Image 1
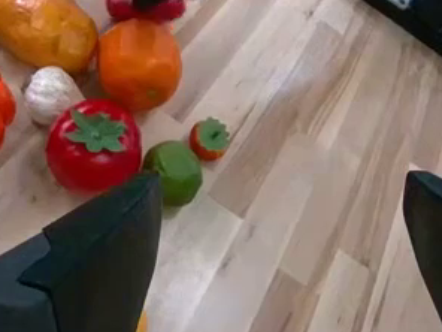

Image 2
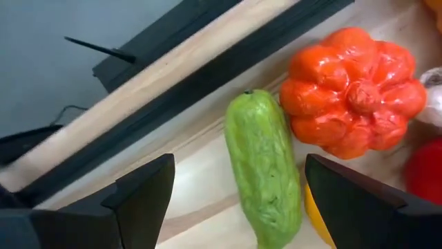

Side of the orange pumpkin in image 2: right.
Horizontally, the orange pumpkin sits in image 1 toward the left.
